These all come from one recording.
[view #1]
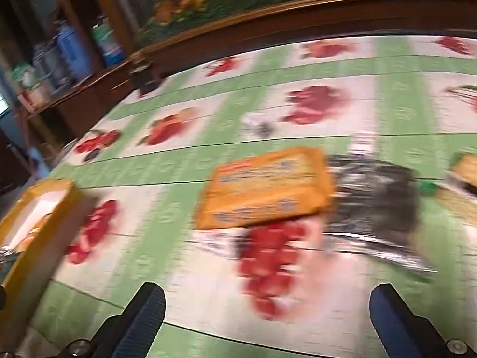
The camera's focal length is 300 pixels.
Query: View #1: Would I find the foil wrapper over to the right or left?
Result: right
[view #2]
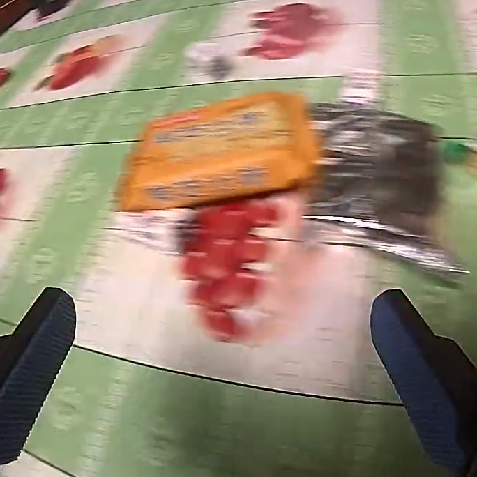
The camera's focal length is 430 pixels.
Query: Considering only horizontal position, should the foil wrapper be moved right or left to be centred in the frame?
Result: left
